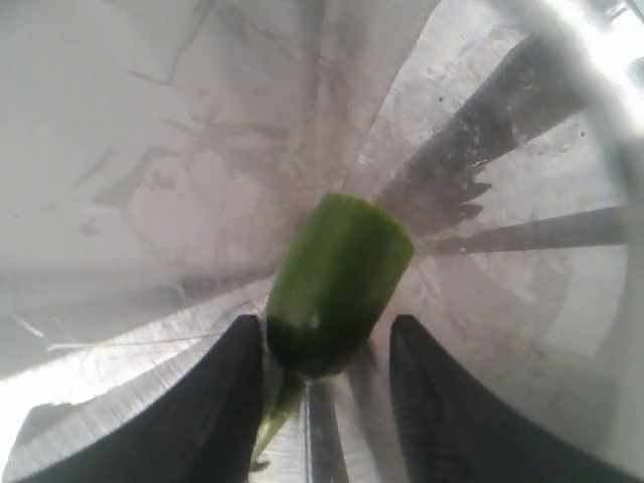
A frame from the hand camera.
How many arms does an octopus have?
Eight
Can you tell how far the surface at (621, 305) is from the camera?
0.158 m
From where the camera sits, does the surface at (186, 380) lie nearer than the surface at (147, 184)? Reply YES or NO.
YES
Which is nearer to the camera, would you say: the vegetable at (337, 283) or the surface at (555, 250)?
the vegetable at (337, 283)
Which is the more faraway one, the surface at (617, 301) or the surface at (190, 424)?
the surface at (617, 301)
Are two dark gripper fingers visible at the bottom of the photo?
Yes, two are visible
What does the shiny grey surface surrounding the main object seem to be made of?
Metal
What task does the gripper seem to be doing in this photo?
It seems to be picking up or putting down a green vegetable-like object in a shiny container.
